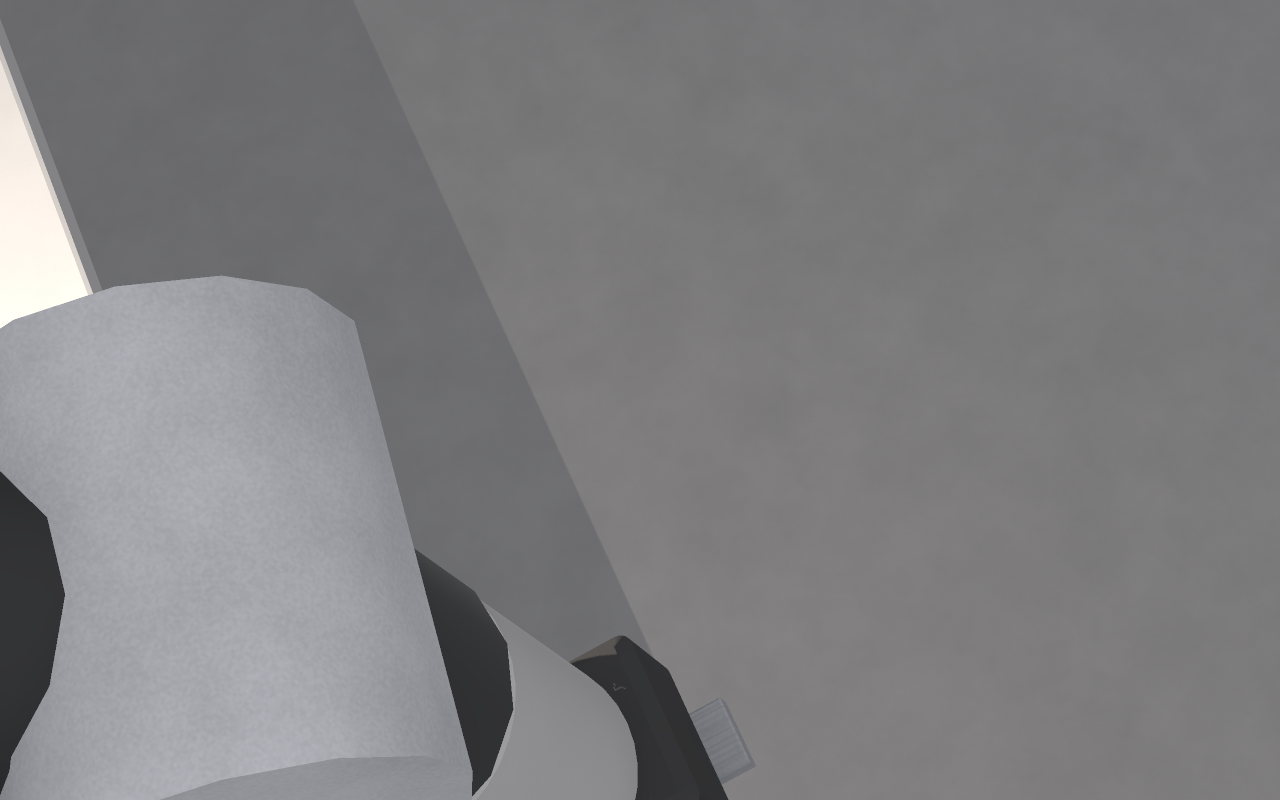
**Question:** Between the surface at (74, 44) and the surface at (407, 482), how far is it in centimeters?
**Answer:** 50 cm

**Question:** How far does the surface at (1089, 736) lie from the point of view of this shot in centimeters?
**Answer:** 156 cm

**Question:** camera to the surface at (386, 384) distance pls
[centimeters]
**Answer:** 173 cm

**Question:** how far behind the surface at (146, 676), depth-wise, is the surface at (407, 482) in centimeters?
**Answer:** 137 cm

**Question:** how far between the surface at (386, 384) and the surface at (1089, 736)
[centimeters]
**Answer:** 59 cm

